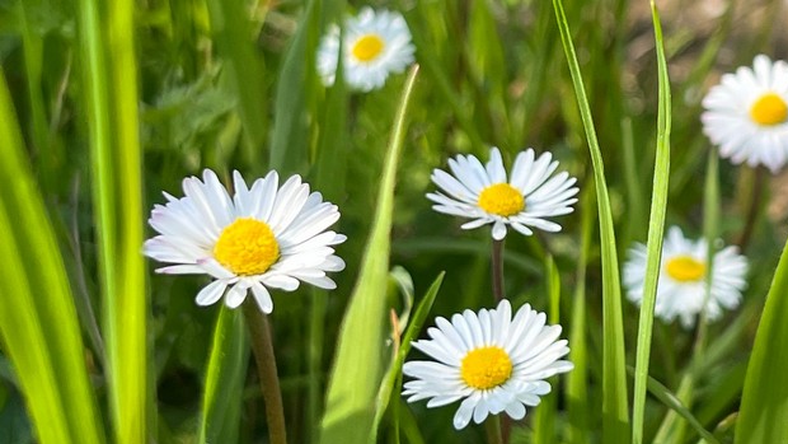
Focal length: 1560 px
<question>please estimate depth for the yellow pollen disc @ 247,247
(in inches) Number only.</question>
<answer>7.5</answer>
<question>how long is the daisy flower @ 247,238 actually, not in the image
(in inches) Number only.</question>
<answer>0.9</answer>
